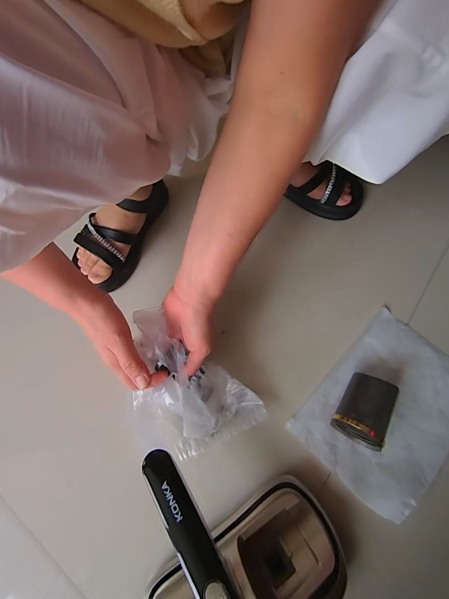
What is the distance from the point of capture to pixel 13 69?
113 millimetres

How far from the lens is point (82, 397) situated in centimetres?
44.3

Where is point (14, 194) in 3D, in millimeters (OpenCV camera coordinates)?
(-111, -56, 145)

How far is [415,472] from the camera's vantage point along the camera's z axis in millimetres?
364

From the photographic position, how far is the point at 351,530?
13.40 inches

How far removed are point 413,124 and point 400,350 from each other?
323 millimetres

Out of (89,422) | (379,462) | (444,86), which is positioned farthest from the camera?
(89,422)

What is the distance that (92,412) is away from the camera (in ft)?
1.430

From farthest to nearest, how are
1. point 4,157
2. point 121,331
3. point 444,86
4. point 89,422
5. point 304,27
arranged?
point 89,422
point 121,331
point 444,86
point 304,27
point 4,157

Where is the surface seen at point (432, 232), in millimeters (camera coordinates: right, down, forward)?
(378, -122, 498)

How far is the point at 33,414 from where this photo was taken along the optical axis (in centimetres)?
42.4

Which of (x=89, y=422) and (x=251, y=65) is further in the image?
(x=89, y=422)

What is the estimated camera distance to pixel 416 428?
387 mm

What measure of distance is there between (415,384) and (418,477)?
0.396 feet

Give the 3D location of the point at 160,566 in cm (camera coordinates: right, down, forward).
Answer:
(-7.7, 32.5, 33.2)

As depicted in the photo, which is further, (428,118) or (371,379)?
(371,379)

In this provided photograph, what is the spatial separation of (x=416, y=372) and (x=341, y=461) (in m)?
0.175

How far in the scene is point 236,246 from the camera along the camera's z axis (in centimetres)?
28.8

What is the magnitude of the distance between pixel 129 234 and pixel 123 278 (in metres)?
0.079

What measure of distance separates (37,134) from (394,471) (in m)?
0.506

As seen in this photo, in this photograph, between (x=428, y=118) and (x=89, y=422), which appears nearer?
(x=428, y=118)

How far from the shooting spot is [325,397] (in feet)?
1.321

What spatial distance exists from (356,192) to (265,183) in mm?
325
